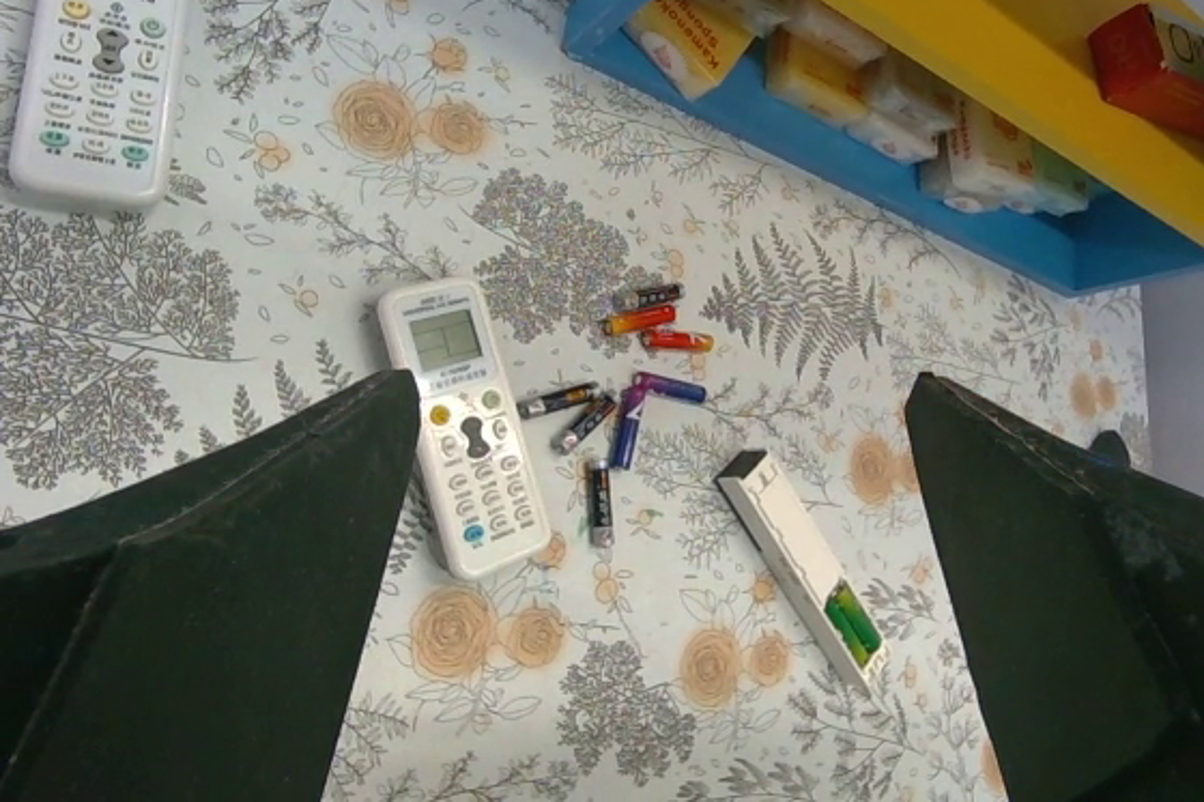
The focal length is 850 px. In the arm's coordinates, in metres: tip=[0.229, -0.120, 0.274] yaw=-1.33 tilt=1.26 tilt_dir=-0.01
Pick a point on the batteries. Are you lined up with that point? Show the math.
Batteries: pixel (631, 416)
Spot straight below the gripper: (285, 480)
Gap right in the picture ≈ 0.161 m
Gap up in the picture ≈ 0.041 m
Picture right, in the arm's axes = (cos(yaw), sin(yaw)) = (cos(-1.33), sin(-1.33)) = (0.238, -0.971)
Picture up, in the arm's axes = (-sin(yaw), cos(yaw)) = (0.971, 0.238)
Move = gap right × picture right + gap up × picture up = 0.161 × (0.238, -0.971) + 0.041 × (0.971, 0.238) = (0.078, -0.147) m
New position = tip + move = (0.229, -0.120) + (0.078, -0.147) = (0.307, -0.267) m
Length of the move = √(0.078² + (-0.147)²) = 0.166 m
Lined up (within 0.02 m)? 0.166 ≥ 0.02, so no
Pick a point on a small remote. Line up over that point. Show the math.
Small remote: pixel (463, 454)
Spot straight below the gripper: (285, 480)
Gap right in the picture ≈ 0.066 m
Gap up in the picture ≈ 0.014 m
Picture right, in the arm's axes = (cos(yaw), sin(yaw)) = (cos(-1.33), sin(-1.33)) = (0.238, -0.971)
Picture up, in the arm's axes = (-sin(yaw), cos(yaw)) = (0.971, 0.238)
Move = gap right × picture right + gap up × picture up = 0.066 × (0.238, -0.971) + 0.014 × (0.971, 0.238) = (0.029, -0.061) m
New position = tip + move = (0.229, -0.120) + (0.029, -0.061) = (0.258, -0.181) m
Length of the move = √(0.029² + (-0.061)²) = 0.068 m
Lined up before moving (within 0.02 m)? 0.068 ≥ 0.02, so no
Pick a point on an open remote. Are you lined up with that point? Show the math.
Open remote: pixel (800, 570)
Spot straight below the gripper: (285, 480)
Gap right in the picture ≈ 0.266 m
Gap up in the picture ≈ -0.036 m
Picture right, in the arm's axes = (cos(yaw), sin(yaw)) = (cos(-1.33), sin(-1.33)) = (0.238, -0.971)
Picture up, in the arm's axes = (-sin(yaw), cos(yaw)) = (0.971, 0.238)
Move = gap right × picture right + gap up × picture up = 0.266 × (0.238, -0.971) + (-0.036) × (0.971, 0.238) = (0.028, -0.267) m
New position = tip + move = (0.229, -0.120) + (0.028, -0.267) = (0.257, -0.387) m
Length of the move = √(0.028² + (-0.267)²) = 0.268 m
Lined up (within 0.02 m)? 0.268 ≥ 0.02, so no
